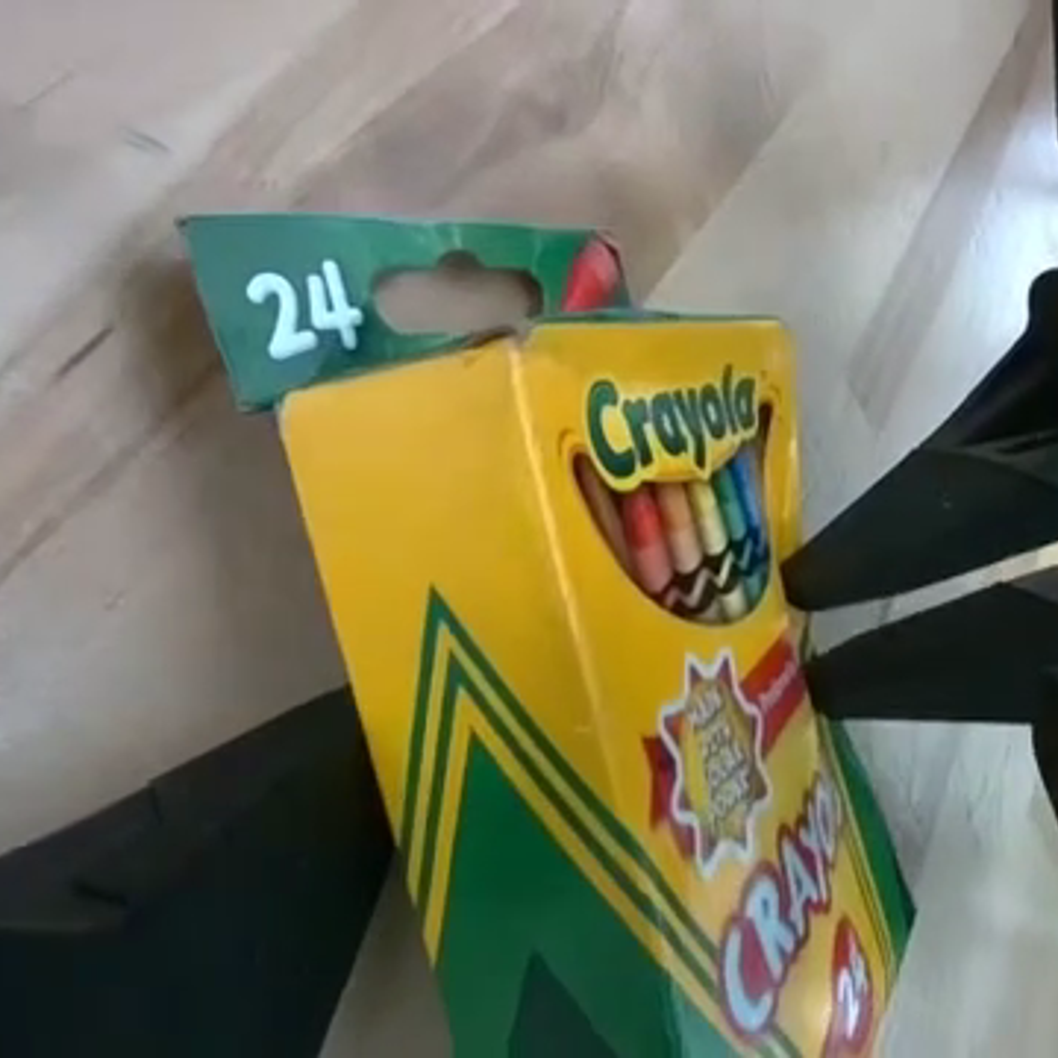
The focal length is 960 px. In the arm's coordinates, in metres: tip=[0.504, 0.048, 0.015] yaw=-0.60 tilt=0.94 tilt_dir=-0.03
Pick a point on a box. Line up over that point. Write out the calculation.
Box: pixel (583, 677)
Where the gripper would land: (734, 703)
Error right in the image ≈ -0.033 m
Error up in the image ≈ 0.004 m
Image right, in the arm's axes = (cos(yaw), sin(yaw)) = (cos(-0.60), sin(-0.60)) = (0.825, -0.565)
Image up, in the arm's axes = (-sin(yaw), cos(yaw)) = (0.565, 0.825)
Move = error right × image right + error up × image up = -0.033 × (0.825, -0.565) + 0.004 × (0.565, 0.825) = (-0.025, 0.022) m
Goal = tip + move = (0.504, 0.048) + (-0.025, 0.022) = (0.479, 0.070) m
Length of the move = √((-0.025)² + 0.022²) = 0.033 m
Lined up already (within 0.02 m)? 0.033 ≥ 0.02, so no
